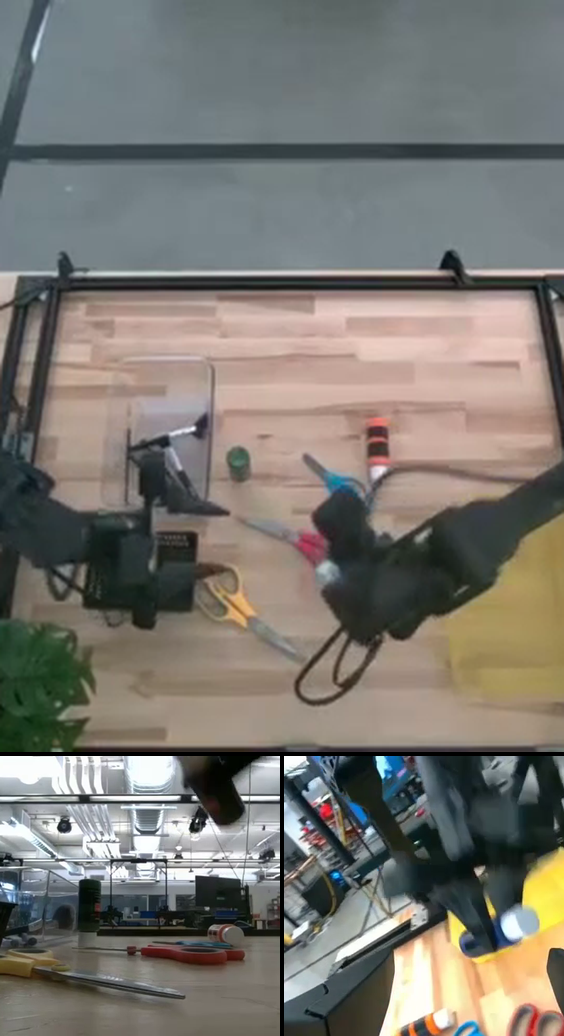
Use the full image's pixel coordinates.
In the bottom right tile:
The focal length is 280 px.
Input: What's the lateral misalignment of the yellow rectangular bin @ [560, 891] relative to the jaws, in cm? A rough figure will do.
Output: right 17 cm
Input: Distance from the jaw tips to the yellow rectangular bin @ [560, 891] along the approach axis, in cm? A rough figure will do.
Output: 32 cm
